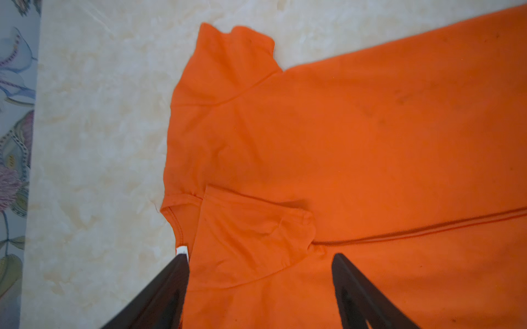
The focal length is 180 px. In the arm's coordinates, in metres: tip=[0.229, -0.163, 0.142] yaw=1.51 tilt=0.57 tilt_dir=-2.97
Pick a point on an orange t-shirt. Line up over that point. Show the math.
Orange t-shirt: at (361, 154)
Where the gripper would land: (278, 212)
Offset right in the image ~ 0.101 m
Offset up in the image ~ 0.067 m
Image right, in the arm's axes = (cos(yaw), sin(yaw)) = (cos(1.51), sin(1.51)) = (0.061, 0.998)
Image up, in the arm's axes = (-sin(yaw), cos(yaw)) = (-0.998, 0.061)
Move = offset right * image right + offset up * image up = 0.101 * (0.061, 0.998) + 0.067 * (-0.998, 0.061) = (-0.061, 0.105) m
Target = tip + move = (0.229, -0.163) + (-0.061, 0.105) = (0.168, -0.058) m
Length of the move = sqrt((-0.061)**2 + 0.105**2) = 0.121 m
Lined up to begin with (within 0.02 m)? 0.121 >= 0.02, so no
